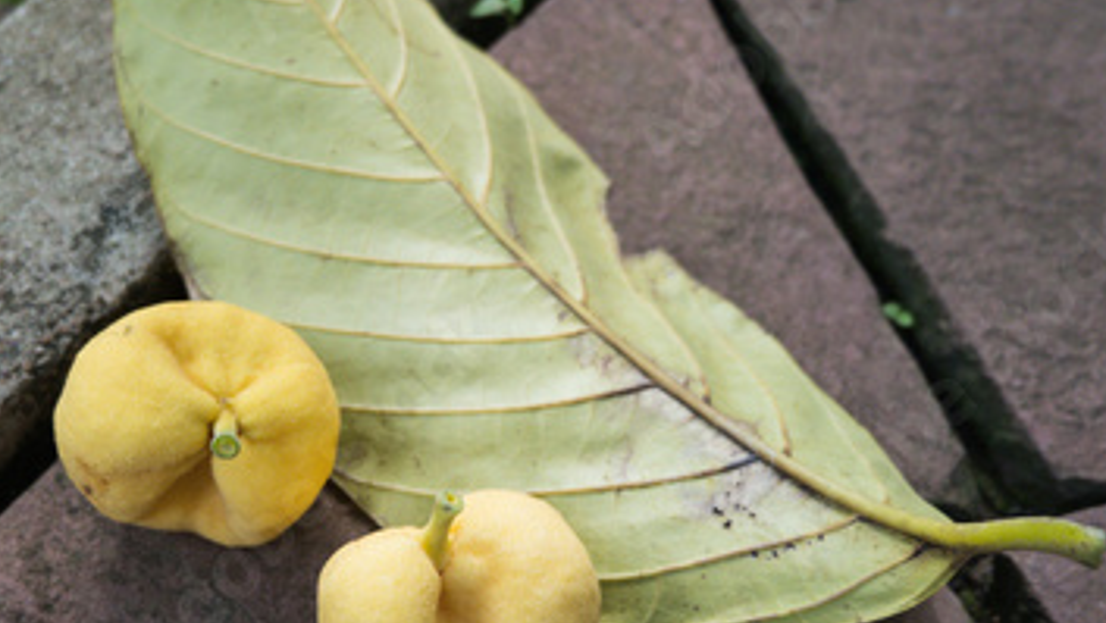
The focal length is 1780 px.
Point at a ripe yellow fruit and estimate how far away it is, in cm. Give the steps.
Pixel: (198, 421)
Edge pixels: (57, 405), (336, 439)
Apparent size = √((336 − 57)² + (439 − 405)²) = 281 px
Real size ≈ 5.5 cm
Depth = focal length × real size / apparent size = 1780 × 5.5 / 281 = 34.8 cm
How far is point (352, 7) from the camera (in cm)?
38.7
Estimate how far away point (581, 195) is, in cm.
40.2
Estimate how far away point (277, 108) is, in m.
0.38
